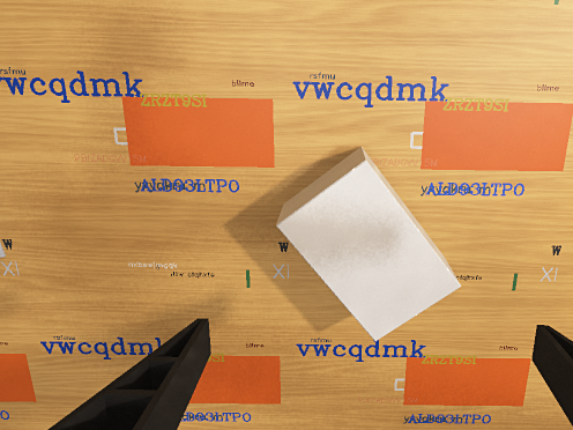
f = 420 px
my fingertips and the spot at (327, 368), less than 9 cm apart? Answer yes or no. No.
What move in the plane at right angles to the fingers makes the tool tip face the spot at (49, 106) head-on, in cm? Approximately 17.7 cm to the left and 6.5 cm up.
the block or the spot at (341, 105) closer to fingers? Closer one's the block.
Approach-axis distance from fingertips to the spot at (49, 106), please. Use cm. About 12.2 cm.
